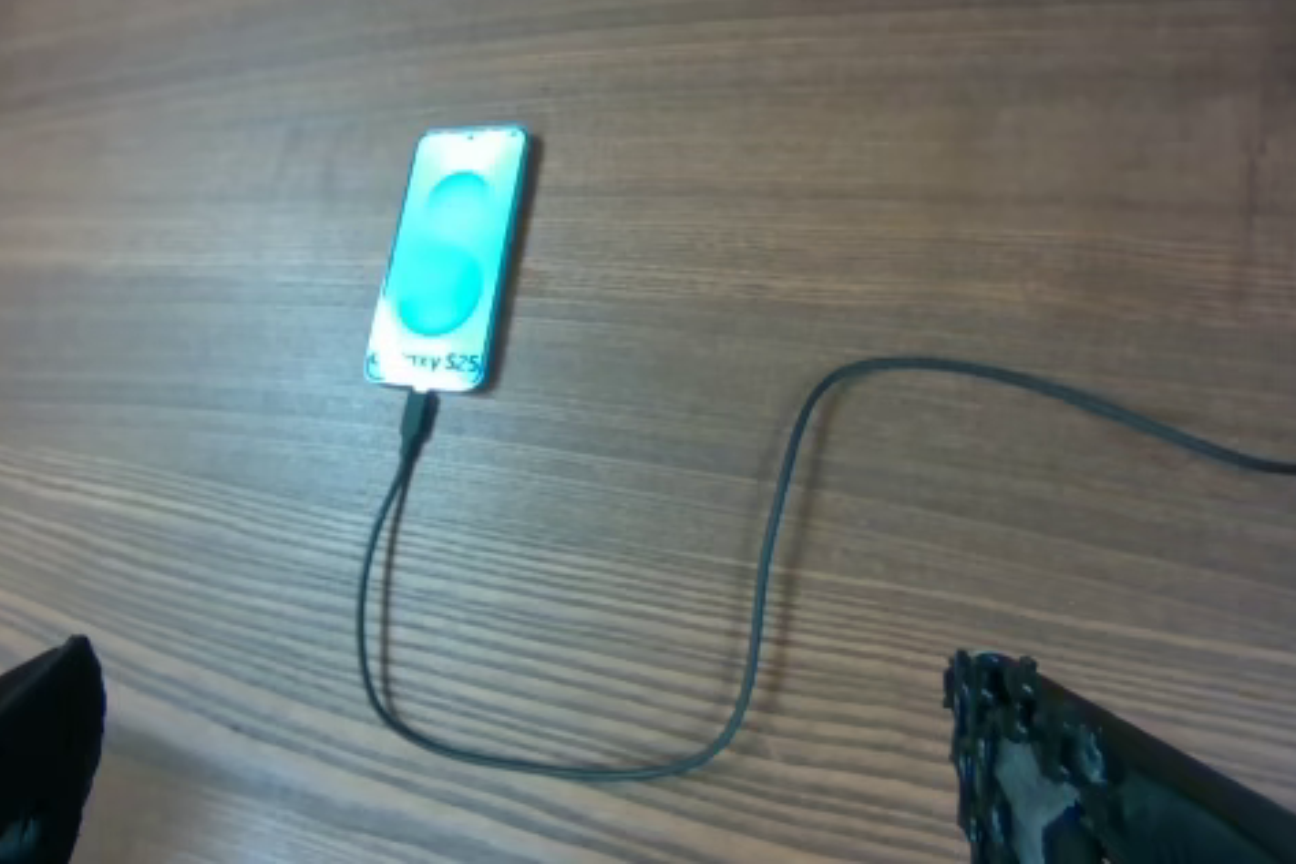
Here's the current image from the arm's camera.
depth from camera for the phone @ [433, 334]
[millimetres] Around 455 millimetres
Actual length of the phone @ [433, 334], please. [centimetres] Around 14.7 centimetres
